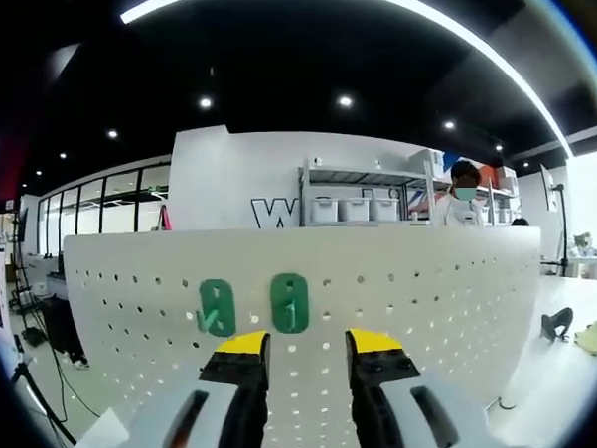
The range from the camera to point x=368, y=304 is 0.14 m.
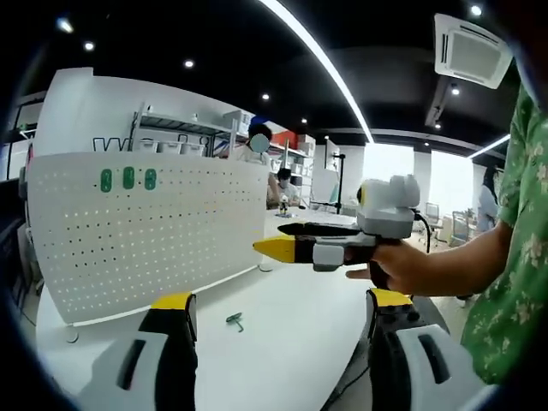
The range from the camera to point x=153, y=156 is 0.30 m.
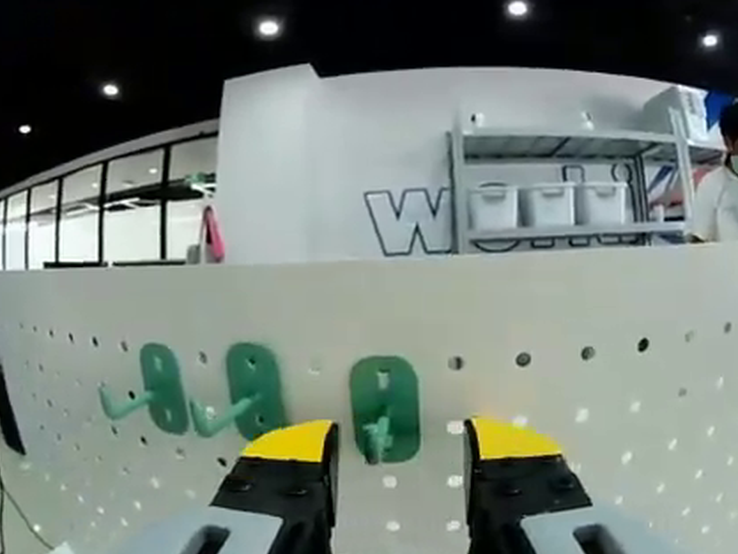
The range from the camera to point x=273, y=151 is 2.46 m.
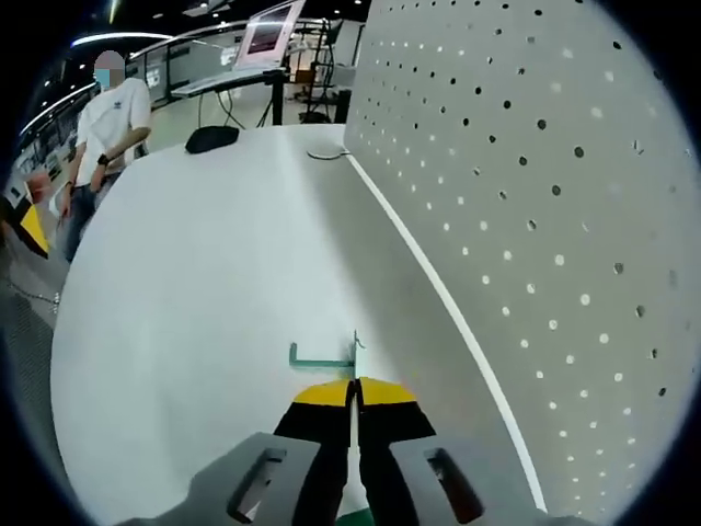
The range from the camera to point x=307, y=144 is 0.33 m.
